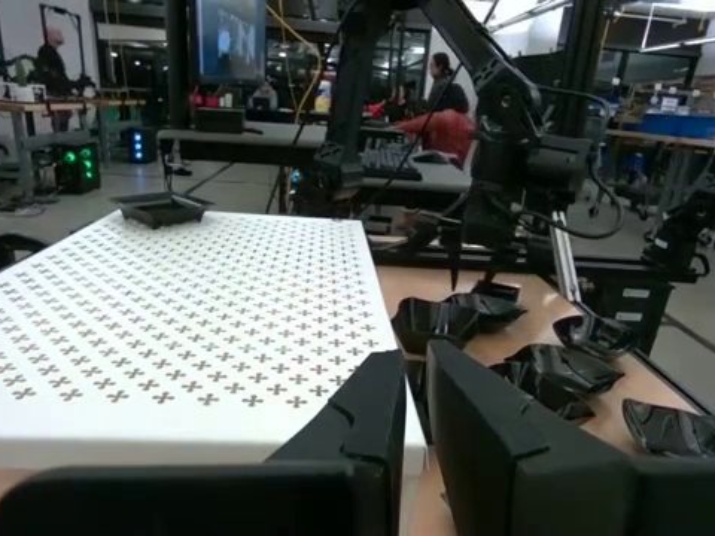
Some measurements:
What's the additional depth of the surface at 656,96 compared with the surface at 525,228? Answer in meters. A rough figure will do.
About 3.7 m.
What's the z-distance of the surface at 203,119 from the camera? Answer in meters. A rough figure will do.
About 1.2 m.
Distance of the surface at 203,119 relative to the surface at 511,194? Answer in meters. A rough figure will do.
About 0.8 m.
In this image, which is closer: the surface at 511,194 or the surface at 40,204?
The surface at 511,194.
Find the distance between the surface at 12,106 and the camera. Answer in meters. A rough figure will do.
About 4.2 m.
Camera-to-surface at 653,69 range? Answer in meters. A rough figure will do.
About 4.5 m.
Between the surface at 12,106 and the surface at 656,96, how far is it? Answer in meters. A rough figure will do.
About 5.7 m.
